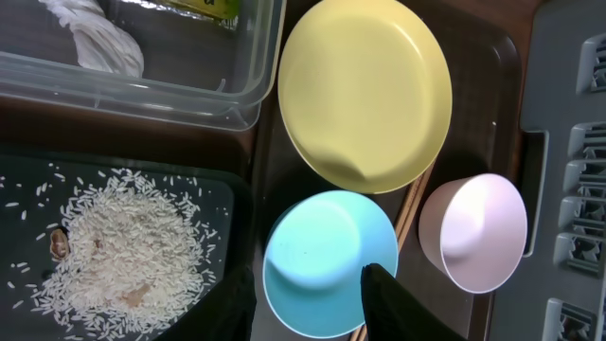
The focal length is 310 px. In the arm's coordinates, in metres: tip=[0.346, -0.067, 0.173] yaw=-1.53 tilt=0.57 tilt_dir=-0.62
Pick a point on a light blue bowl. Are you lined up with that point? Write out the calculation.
Light blue bowl: at (326, 260)
Going straight down, the gripper lands at: (226, 208)
Offset right in the image ≈ 0.092 m
Offset up in the image ≈ -0.054 m
Image right, in the arm's axes = (cos(yaw), sin(yaw)) = (cos(-1.53), sin(-1.53)) = (0.041, -0.999)
Image up, in the arm's axes = (-sin(yaw), cos(yaw)) = (0.999, 0.041)
Move = offset right * image right + offset up * image up = 0.092 * (0.041, -0.999) + (-0.054) * (0.999, 0.041) = (-0.050, -0.094) m
Goal = tip + move = (0.346, -0.067) + (-0.050, -0.094) = (0.296, -0.161) m
Distance to move = sqrt((-0.050)^2 + (-0.094)^2) = 0.106 m
Lined up (within 0.02 m)? 0.106 >= 0.02, so no
